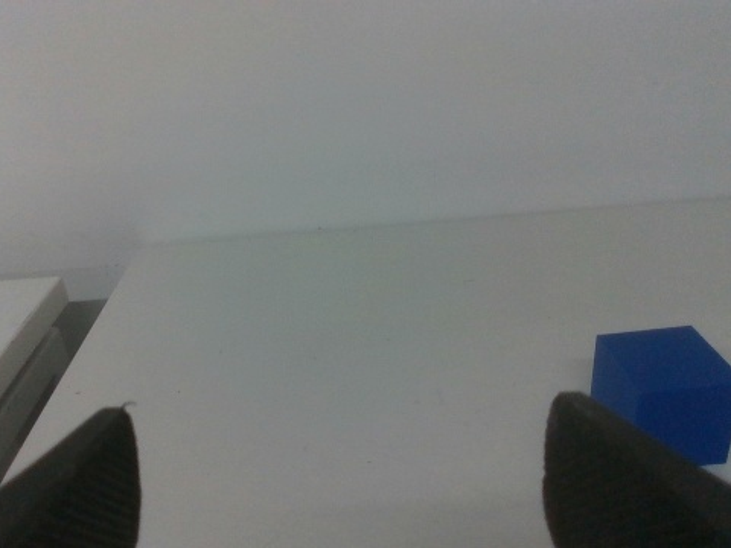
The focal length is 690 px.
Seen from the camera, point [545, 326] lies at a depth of 0.472 m.
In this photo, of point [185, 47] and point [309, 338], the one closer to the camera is point [309, 338].
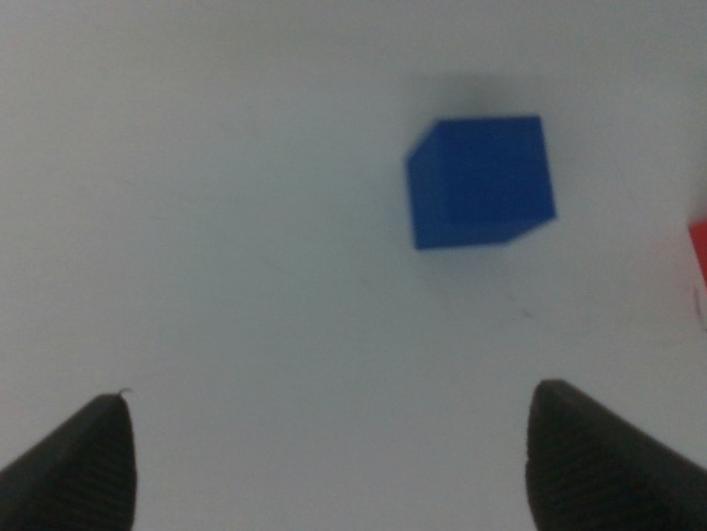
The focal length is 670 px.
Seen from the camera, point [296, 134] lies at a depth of 0.352 m.
